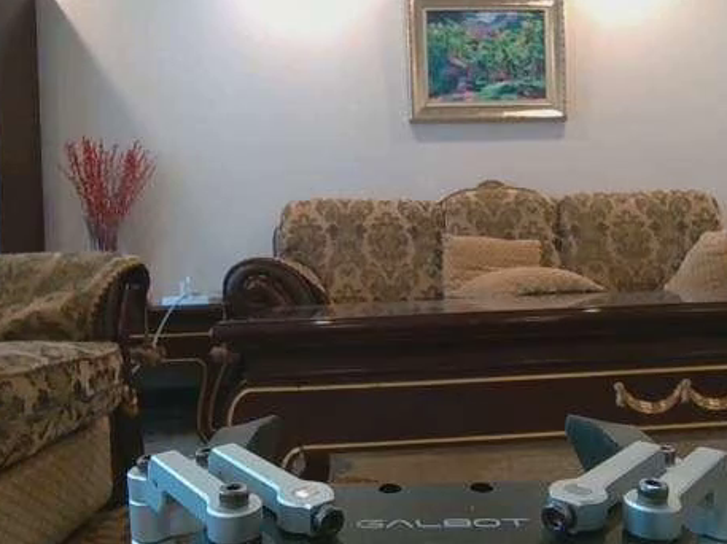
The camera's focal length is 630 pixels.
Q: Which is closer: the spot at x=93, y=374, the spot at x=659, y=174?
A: spot at x=93, y=374
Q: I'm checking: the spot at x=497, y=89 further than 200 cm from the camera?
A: yep
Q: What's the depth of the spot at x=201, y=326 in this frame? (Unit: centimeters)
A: 230
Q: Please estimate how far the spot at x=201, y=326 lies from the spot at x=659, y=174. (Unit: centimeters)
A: 243
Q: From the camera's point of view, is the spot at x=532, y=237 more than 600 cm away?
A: nope
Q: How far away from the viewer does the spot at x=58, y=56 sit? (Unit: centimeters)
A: 321
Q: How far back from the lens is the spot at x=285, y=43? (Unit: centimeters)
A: 323
